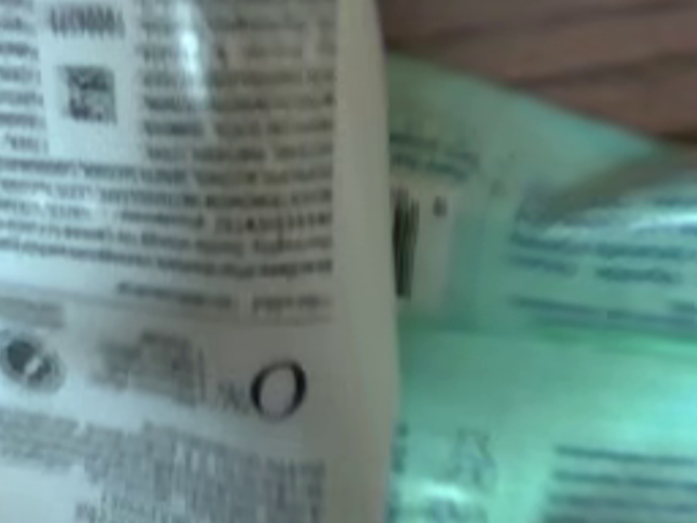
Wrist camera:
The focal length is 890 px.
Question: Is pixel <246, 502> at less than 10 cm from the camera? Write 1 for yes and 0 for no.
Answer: 1

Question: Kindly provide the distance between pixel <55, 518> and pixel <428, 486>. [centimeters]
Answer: 4.1

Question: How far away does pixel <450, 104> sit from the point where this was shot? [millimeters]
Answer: 92

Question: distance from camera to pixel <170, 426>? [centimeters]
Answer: 8.2

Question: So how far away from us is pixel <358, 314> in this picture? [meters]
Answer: 0.079

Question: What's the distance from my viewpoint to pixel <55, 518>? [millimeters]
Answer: 89

